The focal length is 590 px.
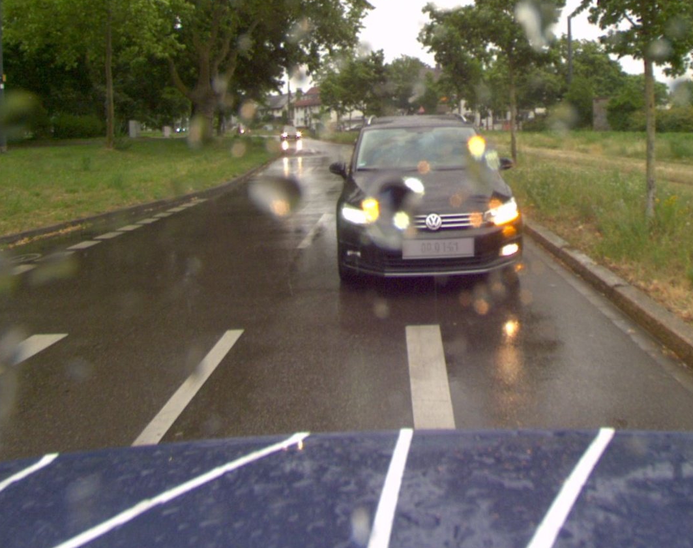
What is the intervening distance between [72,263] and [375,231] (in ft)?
15.7

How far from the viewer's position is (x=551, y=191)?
8662 millimetres

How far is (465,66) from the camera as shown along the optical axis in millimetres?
19425

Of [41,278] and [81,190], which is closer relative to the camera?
[41,278]

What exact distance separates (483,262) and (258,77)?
34279mm

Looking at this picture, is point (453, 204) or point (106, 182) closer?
point (453, 204)

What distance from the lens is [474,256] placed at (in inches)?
201

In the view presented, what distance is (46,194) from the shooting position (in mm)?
12853

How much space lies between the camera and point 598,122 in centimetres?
5009

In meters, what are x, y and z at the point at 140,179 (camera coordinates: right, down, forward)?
(-5.28, -2.55, 16.00)

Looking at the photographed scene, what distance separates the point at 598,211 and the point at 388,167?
3.19 m

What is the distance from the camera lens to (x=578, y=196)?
8873 millimetres

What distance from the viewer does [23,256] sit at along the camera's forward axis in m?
9.20

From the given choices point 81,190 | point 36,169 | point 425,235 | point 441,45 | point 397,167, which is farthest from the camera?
point 441,45

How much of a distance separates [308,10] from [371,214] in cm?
2525

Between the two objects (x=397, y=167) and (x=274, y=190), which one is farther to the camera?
(x=274, y=190)

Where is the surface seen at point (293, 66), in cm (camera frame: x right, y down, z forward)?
(-342, -1347, 3756)

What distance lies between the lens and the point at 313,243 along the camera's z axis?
8666 millimetres

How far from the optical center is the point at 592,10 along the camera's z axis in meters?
6.60

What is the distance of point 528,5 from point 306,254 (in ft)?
33.8

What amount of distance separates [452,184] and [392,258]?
4.08ft

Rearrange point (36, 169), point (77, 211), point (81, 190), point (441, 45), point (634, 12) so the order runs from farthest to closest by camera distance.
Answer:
1. point (441, 45)
2. point (36, 169)
3. point (81, 190)
4. point (77, 211)
5. point (634, 12)

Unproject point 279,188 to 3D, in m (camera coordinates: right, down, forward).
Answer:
(-1.72, -2.33, 16.14)
